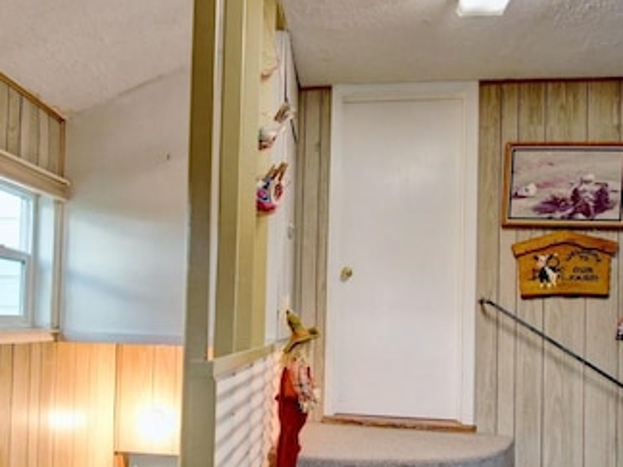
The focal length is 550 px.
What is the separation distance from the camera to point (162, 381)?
3.69 meters

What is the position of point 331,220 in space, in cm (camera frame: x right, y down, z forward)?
(11, -7, 358)

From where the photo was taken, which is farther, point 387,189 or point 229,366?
point 387,189

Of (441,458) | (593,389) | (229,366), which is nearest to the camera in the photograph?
(229,366)

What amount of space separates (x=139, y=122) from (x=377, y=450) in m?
2.25

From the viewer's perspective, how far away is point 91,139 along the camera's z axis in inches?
125

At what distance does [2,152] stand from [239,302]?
1420 millimetres

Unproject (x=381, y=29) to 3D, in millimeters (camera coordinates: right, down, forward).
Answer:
(339, -1033, 3047)

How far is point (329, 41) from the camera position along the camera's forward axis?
3.16m

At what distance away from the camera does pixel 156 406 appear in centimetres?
365

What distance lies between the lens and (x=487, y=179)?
3.63m

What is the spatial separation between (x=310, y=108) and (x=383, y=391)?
6.23 feet

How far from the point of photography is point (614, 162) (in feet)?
11.8

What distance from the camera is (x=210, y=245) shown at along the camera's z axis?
158 centimetres

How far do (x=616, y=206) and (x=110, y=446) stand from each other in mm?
3633

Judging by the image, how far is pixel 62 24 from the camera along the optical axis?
2444mm

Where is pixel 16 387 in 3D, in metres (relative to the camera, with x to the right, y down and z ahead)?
(-1.50, 0.78, 2.54)

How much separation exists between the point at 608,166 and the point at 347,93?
64.5 inches

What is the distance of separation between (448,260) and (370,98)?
1153 mm

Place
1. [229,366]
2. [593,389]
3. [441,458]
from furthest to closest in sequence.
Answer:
[593,389] > [441,458] > [229,366]

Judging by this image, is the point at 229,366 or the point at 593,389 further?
the point at 593,389

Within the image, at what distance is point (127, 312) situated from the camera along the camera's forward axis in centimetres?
302

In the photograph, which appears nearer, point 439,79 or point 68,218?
point 68,218
